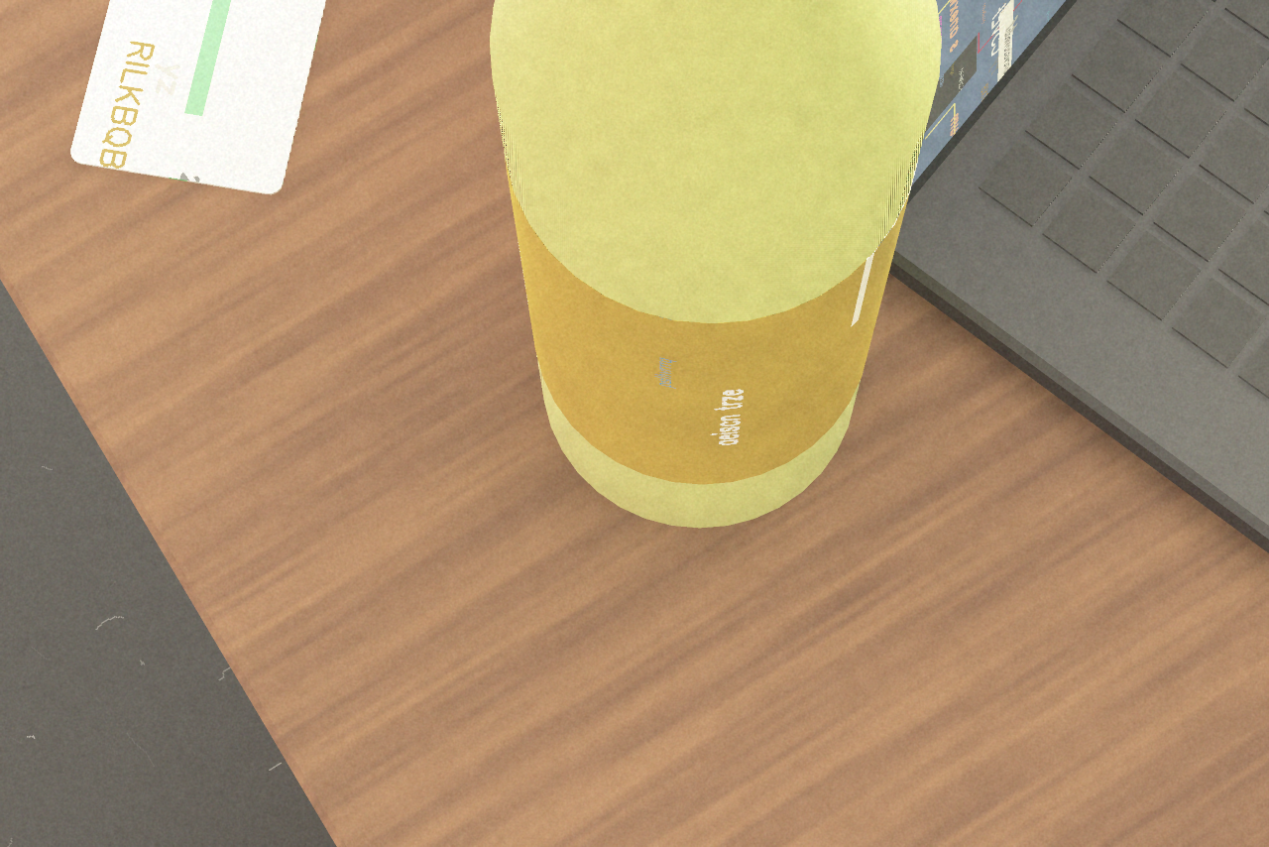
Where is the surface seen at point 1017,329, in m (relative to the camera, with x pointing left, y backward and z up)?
(-0.091, -0.574, 0.022)

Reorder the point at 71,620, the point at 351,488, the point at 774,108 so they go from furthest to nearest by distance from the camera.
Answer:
the point at 71,620, the point at 351,488, the point at 774,108

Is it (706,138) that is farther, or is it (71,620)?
(71,620)

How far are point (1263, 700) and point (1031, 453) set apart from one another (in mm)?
78

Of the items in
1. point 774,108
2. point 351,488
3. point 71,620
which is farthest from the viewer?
point 71,620

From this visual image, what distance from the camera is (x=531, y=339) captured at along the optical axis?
58.8cm

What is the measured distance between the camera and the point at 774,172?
384 millimetres

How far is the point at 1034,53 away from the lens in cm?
59.5

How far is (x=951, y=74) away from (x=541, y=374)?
0.12 m

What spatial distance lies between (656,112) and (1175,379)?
0.769 ft

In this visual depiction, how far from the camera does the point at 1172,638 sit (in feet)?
1.86

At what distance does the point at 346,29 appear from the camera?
0.61m

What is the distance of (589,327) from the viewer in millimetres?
457

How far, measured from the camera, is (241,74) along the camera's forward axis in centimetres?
60.8

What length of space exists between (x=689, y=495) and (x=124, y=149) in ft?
0.57

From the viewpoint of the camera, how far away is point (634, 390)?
0.48 m

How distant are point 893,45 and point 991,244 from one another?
201 millimetres

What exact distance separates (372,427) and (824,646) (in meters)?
0.12

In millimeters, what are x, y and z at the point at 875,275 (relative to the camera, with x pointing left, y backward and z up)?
(-45, -454, 28)

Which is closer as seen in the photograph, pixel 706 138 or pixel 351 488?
pixel 706 138

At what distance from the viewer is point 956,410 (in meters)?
0.58

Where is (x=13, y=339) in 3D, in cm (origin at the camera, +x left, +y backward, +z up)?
(38.3, -149.3, 5.2)
